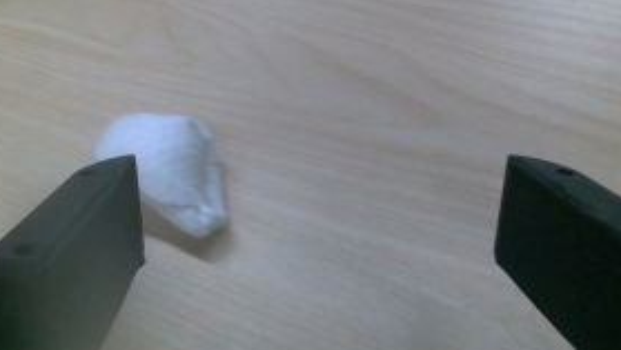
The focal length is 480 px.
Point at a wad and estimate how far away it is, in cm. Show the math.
Location: (168, 170)
Endpoints: (121, 117), (226, 209)
Apparent span = √((226 − 121)² + (209 − 117)²) = 140 px
True span ≈ 4.4 cm
Depth = focal length × true span ÷ apparent span = 480 × 4.4 ÷ 140 = 15.1 cm
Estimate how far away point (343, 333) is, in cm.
13.3
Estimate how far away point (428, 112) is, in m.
0.17
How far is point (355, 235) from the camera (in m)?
0.15
